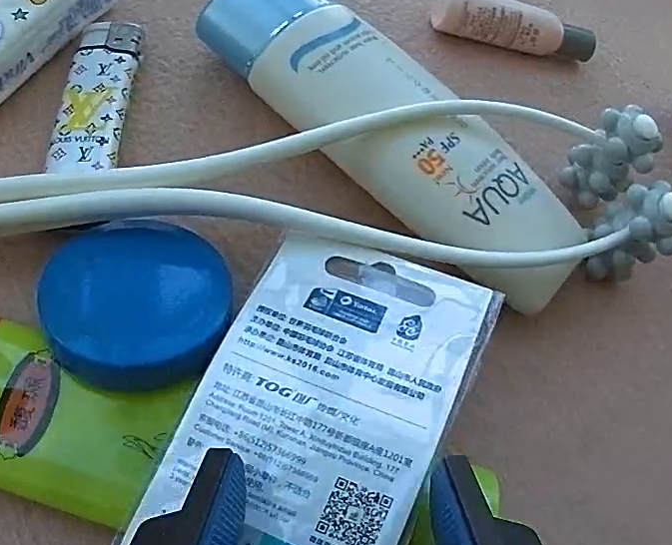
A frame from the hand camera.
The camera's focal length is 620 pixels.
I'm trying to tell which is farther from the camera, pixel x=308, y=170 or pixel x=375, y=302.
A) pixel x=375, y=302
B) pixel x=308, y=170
B) pixel x=308, y=170
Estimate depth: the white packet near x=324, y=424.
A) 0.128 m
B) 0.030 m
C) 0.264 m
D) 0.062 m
A) 0.128 m
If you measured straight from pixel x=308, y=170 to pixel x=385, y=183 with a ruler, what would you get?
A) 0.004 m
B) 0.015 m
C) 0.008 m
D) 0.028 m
D) 0.028 m
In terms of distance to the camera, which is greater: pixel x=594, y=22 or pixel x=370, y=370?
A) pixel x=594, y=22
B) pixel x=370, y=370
A) pixel x=594, y=22
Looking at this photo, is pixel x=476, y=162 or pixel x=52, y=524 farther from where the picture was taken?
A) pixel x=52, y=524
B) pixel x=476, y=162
B) pixel x=476, y=162
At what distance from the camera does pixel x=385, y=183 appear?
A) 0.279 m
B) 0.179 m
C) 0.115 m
B) 0.179 m
